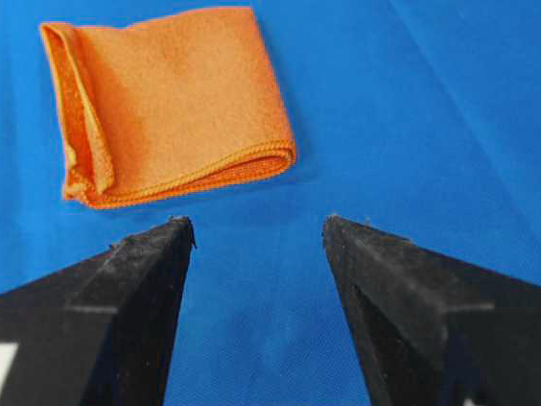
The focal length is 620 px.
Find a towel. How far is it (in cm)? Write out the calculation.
Location: (171, 108)
Edge pixels: (59, 118), (277, 88)
Apparent size = sqrt((277 - 59)**2 + (118 - 88)**2) = 220 px
Real size ~ 13.2 cm
Distance from the camera = focal length * real size / apparent size = 620 * 13.2 / 220 = 37.2 cm
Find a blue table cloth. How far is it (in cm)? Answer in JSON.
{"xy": [408, 69], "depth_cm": 40.7}
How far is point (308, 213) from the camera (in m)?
0.35
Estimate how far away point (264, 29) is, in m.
0.44
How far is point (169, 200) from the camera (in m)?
0.36
